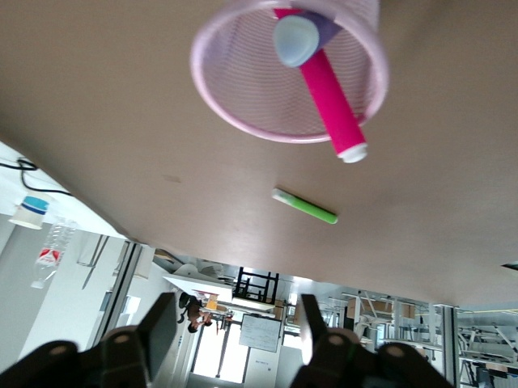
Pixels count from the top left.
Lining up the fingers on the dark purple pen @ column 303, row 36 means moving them 2.7cm right and 12.5cm up.
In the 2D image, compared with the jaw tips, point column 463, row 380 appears lower.
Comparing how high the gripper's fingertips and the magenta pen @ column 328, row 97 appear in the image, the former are lower.
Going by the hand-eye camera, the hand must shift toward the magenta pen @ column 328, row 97 up.
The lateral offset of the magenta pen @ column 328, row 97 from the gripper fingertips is 4.1cm right.
